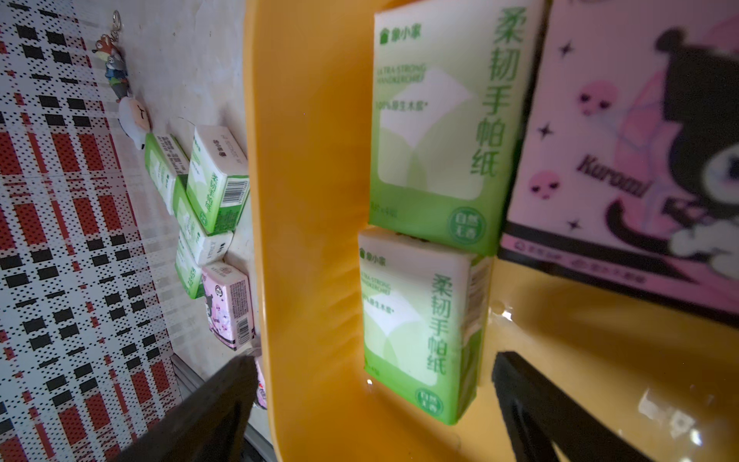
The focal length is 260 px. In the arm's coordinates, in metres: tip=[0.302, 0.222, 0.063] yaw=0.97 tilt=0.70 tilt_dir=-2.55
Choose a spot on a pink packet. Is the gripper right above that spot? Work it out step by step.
Pink packet: pixel (640, 140)
Where the gripper would land: (401, 345)
Error right in the picture ≈ 0.060 m
Error up in the picture ≈ 0.075 m
Picture right, in the arm's axes = (cos(yaw), sin(yaw)) = (cos(0.97), sin(0.97)) = (0.565, 0.825)
Picture up, in the arm's axes = (-sin(yaw), cos(yaw)) = (-0.825, 0.565)
Move = error right × picture right + error up × picture up = 0.060 × (0.565, 0.825) + 0.075 × (-0.825, 0.565) = (-0.028, 0.092) m
New position = tip + move = (0.302, 0.222) + (-0.028, 0.092) = (0.274, 0.314) m
Length of the move = √((-0.028)² + 0.092²) = 0.096 m
Lined up (within 0.02 m)? 0.096 ≥ 0.02, so no
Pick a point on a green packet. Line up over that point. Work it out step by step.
Green packet: pixel (435, 120)
Where the gripper would land: (401, 345)
Error right in the picture ≈ 0.012 m
Error up in the picture ≈ 0.083 m
Picture right, in the arm's axes = (cos(yaw), sin(yaw)) = (cos(0.97), sin(0.97)) = (0.565, 0.825)
Picture up, in the arm's axes = (-sin(yaw), cos(yaw)) = (-0.825, 0.565)
Move = error right × picture right + error up × picture up = 0.012 × (0.565, 0.825) + 0.083 × (-0.825, 0.565) = (-0.062, 0.057) m
New position = tip + move = (0.302, 0.222) + (-0.062, 0.057) = (0.240, 0.279) m
Length of the move = √((-0.062)² + 0.057²) = 0.084 m
Lined up before moving (within 0.02 m)? 0.084 ≥ 0.02, so no
